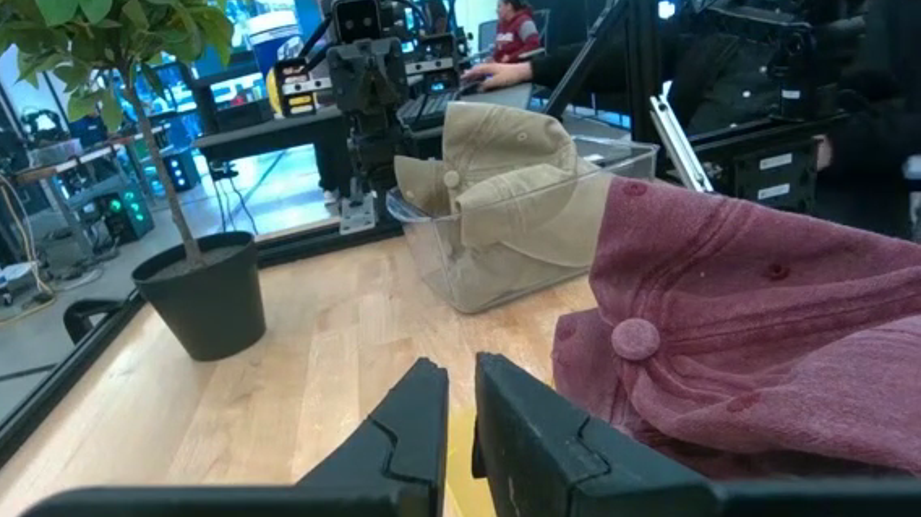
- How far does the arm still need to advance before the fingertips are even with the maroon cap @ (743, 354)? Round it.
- about 8 centimetres
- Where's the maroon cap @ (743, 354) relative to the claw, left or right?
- right
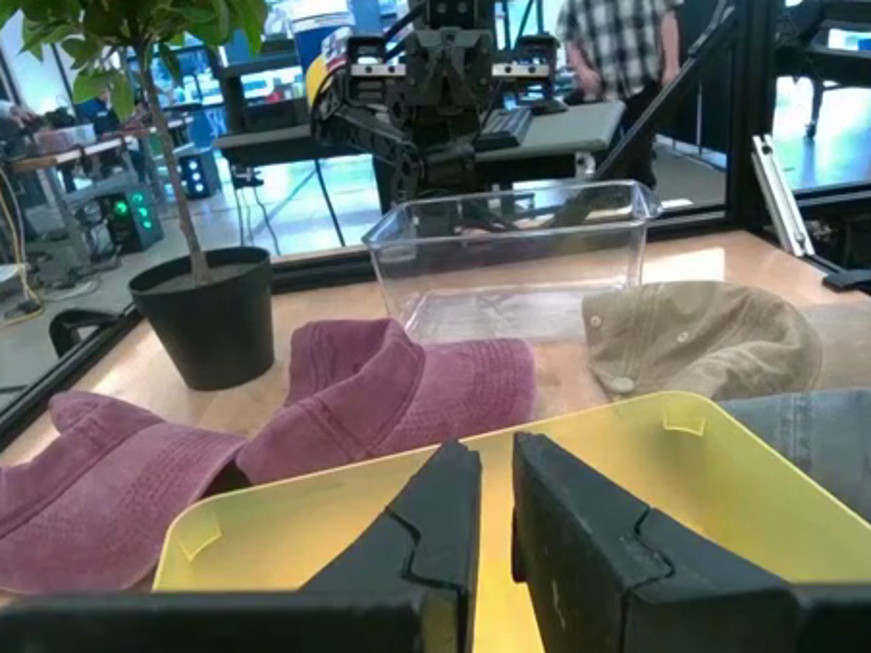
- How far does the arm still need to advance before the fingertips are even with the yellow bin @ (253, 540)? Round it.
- about 15 centimetres
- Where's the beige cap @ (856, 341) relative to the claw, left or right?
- right
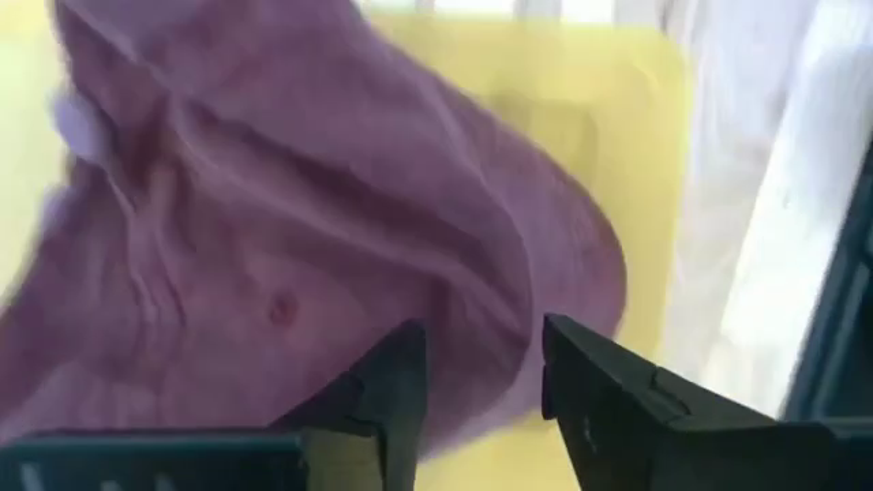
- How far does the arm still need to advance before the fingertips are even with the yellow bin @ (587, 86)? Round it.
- about 14 centimetres
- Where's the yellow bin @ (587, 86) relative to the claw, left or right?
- right
